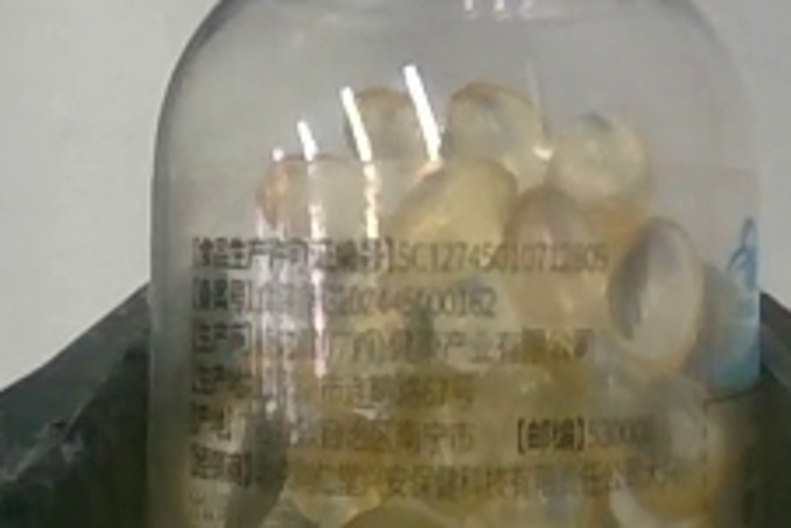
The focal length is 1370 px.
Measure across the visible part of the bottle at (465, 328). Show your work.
Real span ~ 4.7 cm
Opposite edges: (152, 328), (754, 328)
Span in pixels = 754 - 152 = 602 px
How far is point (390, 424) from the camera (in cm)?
9.2
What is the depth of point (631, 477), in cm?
9.4
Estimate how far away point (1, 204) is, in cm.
41.4
